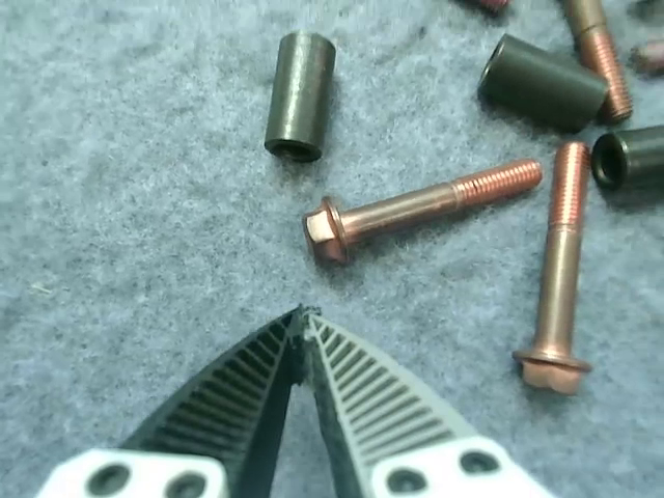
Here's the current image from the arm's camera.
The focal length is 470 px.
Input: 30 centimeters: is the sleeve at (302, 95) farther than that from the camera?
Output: Nope.
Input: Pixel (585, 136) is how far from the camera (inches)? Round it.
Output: 6 inches.
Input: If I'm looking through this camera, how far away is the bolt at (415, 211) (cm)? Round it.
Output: 14 centimeters.
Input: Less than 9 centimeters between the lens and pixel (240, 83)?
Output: Nope.
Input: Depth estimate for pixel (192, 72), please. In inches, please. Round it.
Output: 6 inches.
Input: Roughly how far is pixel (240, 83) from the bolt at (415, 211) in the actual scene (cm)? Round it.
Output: 7 centimeters.
